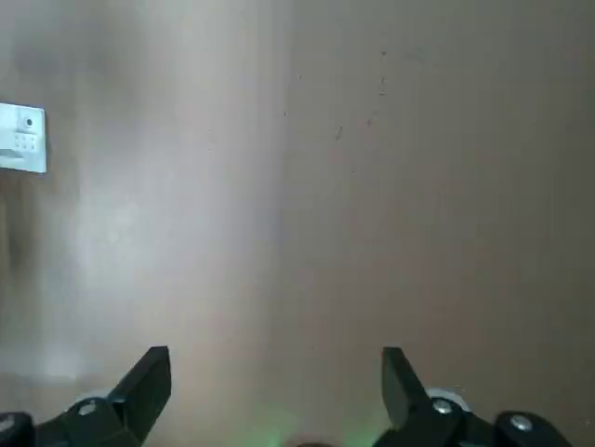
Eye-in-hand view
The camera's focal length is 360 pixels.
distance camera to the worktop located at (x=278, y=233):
57.5 cm.
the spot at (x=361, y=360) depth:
61.4 cm.
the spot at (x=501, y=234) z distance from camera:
55.4 cm.
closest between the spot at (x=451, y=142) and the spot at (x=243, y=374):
The spot at (x=451, y=142).
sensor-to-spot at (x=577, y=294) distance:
56.7 cm.
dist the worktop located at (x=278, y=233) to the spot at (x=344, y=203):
11.4 cm.
